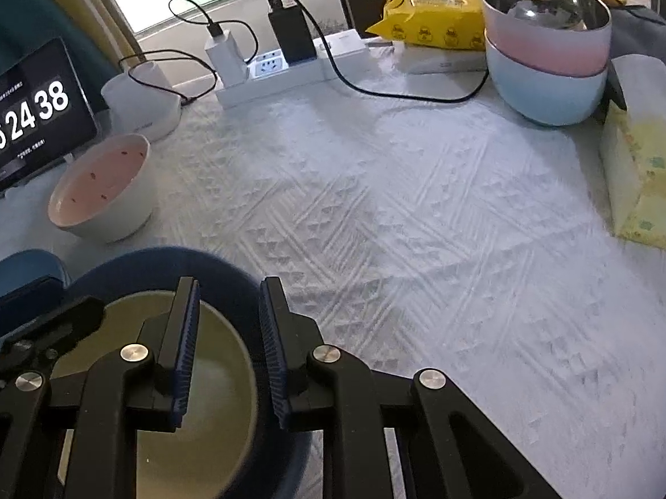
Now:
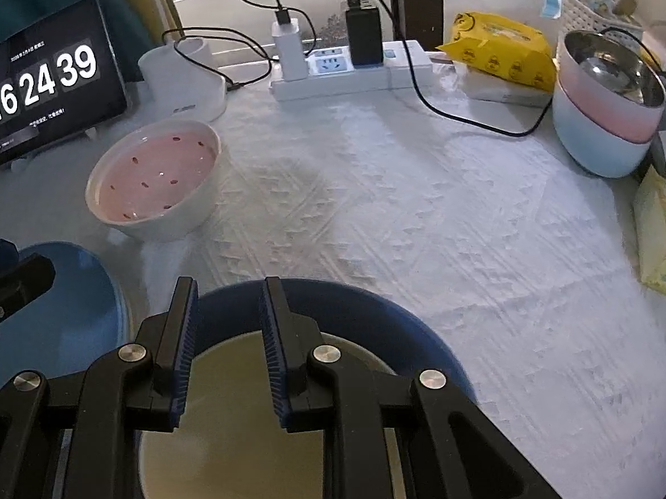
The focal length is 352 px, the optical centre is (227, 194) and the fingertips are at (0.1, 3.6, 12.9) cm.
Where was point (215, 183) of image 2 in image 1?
[150, 186]
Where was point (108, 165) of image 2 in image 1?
[69, 181]
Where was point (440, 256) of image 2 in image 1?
[357, 231]
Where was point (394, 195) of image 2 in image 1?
[316, 178]
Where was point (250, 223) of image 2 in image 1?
[184, 219]
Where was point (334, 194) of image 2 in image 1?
[259, 185]
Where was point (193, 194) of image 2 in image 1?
[122, 196]
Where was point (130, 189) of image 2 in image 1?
[90, 201]
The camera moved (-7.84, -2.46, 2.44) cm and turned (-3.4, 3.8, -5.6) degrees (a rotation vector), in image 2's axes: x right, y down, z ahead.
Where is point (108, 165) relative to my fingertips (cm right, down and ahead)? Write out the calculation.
Match in image 1: (69, 181)
Lens distortion: too large to triangulate
Depth ≈ 30.8 cm
Right of the camera ≈ -10.9 cm
Down from the camera ≈ -2.7 cm
From the fingertips = (right, down, depth) - fingertips = (-10.9, -2.7, 30.8) - (0.1, 3.6, 12.9) = (-11.0, -6.3, 17.9) cm
Between the fingers? no
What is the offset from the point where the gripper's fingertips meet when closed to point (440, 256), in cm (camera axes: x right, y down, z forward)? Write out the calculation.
Match in image 1: (357, 231)
Lens distortion: too large to triangulate
Depth ≈ 21.2 cm
Right of the camera ≈ 15.0 cm
Down from the camera ≈ 4.4 cm
From the fingertips = (right, down, depth) - fingertips = (15.0, 4.4, 21.2) - (0.1, 3.6, 12.9) = (14.9, 0.8, 8.3) cm
Between the fingers? no
